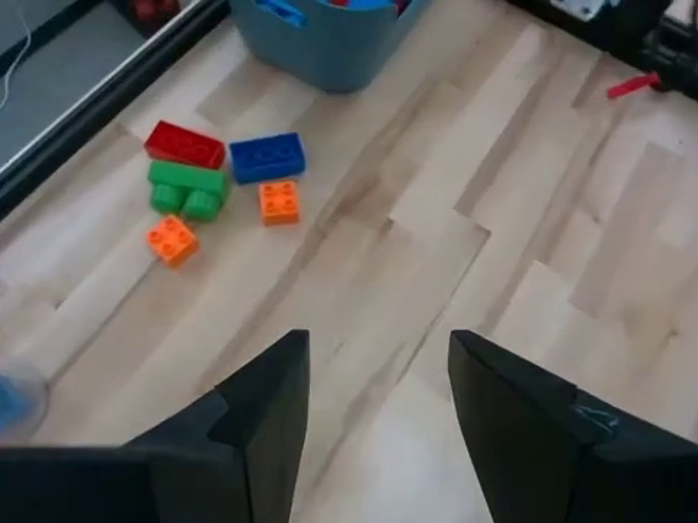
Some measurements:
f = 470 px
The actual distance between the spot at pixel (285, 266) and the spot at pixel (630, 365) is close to 0.31 m.
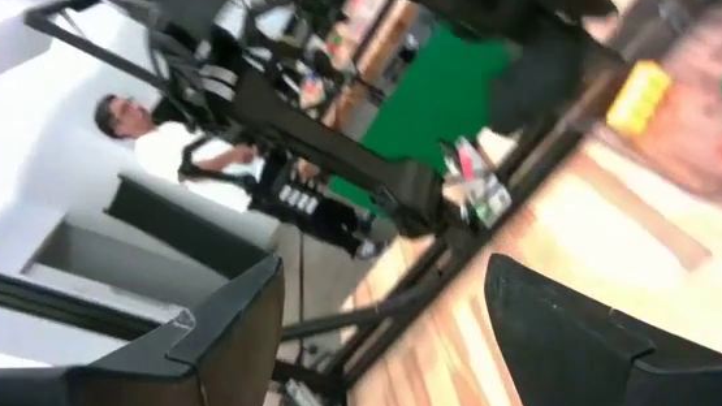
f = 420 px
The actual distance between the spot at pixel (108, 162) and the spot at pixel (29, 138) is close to 0.69 m.
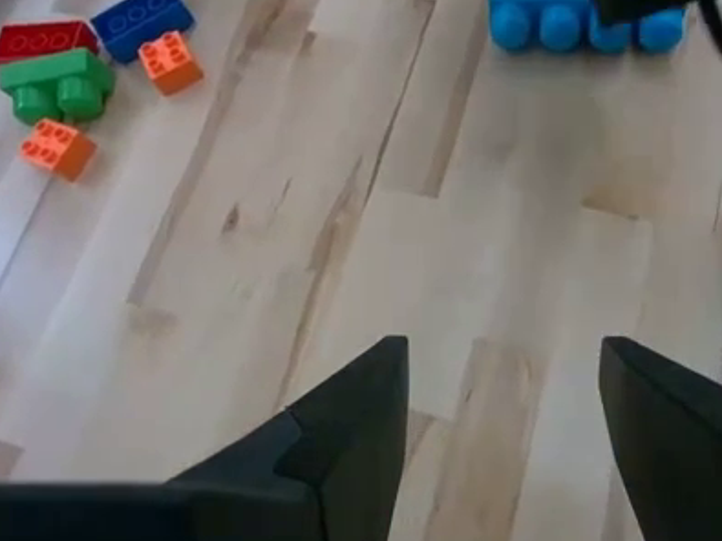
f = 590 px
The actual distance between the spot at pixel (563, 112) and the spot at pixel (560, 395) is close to 0.18 m.
